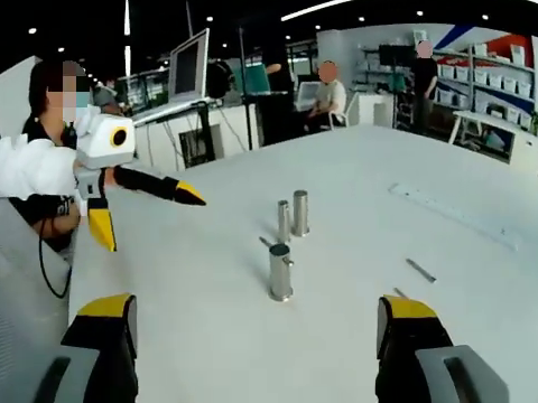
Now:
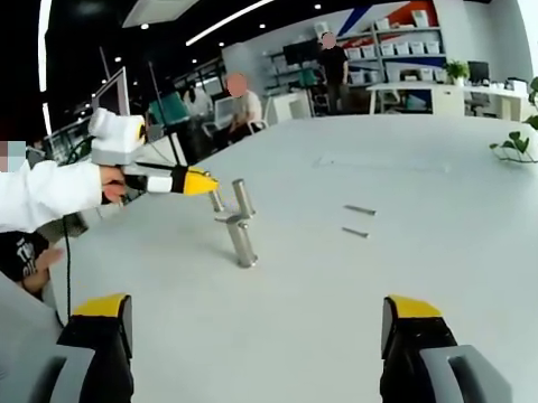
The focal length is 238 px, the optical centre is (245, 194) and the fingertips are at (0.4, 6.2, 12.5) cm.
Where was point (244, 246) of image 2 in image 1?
[283, 280]
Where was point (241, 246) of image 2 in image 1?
[279, 279]
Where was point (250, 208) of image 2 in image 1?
[305, 226]
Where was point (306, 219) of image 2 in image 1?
[360, 261]
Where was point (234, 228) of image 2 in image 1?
[277, 260]
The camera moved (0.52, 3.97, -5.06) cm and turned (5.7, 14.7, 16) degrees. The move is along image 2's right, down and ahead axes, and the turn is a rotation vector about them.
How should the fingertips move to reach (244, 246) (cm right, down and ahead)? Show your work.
Same point in image 1: (283, 280)
Lens distortion: small
Without the rotation = (283, 280) rotated by (-5.7, -14.7, -16) degrees = (249, 300)
Parallax in y = 300 - 246 = 54 px
Pixels from centre = 300 - 194 = 106 px
Depth = (focal length * move down - pixels from centre * move ahead) / parallax = (238 * 3.97 - 106 * (-5.06)) / 54 = (944.86 - (-536.36)) / 54 = 1481.22 / 54 = 27.4 cm
Right of the camera: about -0.1 cm
Down from the camera: about 6.2 cm
From the fingertips = (right, down, depth) - fingertips = (-0.1, 6.2, 27.4) - (0.4, 6.2, 12.5) = (-0.5, 0.0, 14.9) cm
Between the fingers? no
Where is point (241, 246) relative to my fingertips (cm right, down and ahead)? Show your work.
Same point in image 1: (279, 279)
Lens distortion: small
Without the rotation = (279, 279) rotated by (-5.7, -14.7, -16) degrees = (245, 300)
Parallax in y = 300 - 246 = 54 px
Pixels from centre = 300 - 194 = 106 px
Depth = (focal length * move down - pixels from centre * move ahead) / parallax = (238 * 3.97 - 106 * (-5.06)) / 54 = (944.86 - (-536.36)) / 54 = 1481.22 / 54 = 27.4 cm
Right of the camera: about -0.5 cm
Down from the camera: about 6.2 cm
From the fingertips = (right, down, depth) - fingertips = (-0.5, 6.2, 27.4) - (0.4, 6.2, 12.5) = (-0.9, 0.0, 14.9) cm
Between the fingers? no
